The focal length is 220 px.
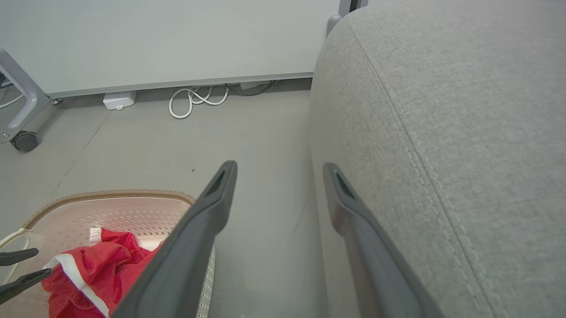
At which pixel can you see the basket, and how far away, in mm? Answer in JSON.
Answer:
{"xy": [110, 208], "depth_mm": 351}

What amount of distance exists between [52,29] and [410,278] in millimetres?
867

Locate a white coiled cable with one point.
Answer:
[194, 99]

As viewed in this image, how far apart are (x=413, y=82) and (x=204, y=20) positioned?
0.56 m

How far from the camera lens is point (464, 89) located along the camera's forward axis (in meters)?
0.15

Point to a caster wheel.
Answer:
(24,140)

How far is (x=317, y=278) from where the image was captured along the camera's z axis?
393 millimetres

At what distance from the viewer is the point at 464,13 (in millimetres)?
230

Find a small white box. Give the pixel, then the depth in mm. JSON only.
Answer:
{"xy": [118, 100], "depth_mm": 702}

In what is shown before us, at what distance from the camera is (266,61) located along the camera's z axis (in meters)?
0.64

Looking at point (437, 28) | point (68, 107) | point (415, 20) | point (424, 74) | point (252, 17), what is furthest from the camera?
point (68, 107)

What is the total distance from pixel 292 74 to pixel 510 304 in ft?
2.24

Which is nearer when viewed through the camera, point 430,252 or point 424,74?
point 430,252

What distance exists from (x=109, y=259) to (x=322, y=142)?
38.7 cm

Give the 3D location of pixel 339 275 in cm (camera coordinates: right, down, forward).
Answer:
(5.6, 11.6, 21.3)

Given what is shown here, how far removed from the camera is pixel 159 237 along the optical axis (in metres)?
0.42

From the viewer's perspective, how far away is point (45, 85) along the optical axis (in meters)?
0.63

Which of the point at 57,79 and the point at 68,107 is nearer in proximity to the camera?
the point at 57,79

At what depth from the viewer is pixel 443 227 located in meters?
0.12

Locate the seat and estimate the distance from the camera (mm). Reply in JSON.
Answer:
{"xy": [442, 110], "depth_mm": 149}

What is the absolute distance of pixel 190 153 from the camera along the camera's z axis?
0.58m

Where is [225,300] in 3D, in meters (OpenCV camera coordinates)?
(-0.102, 0.249, 0.376)
